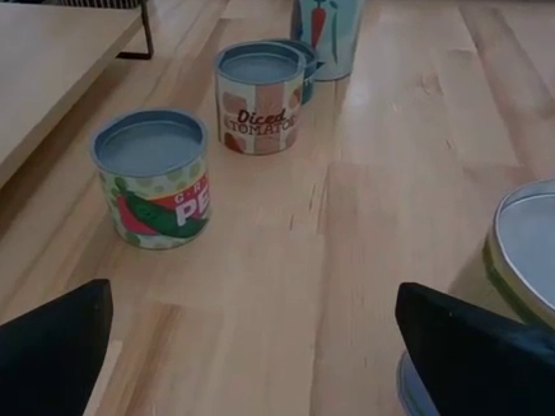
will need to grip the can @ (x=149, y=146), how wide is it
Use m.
0.057 metres.
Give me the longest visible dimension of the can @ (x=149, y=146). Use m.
0.084 metres.
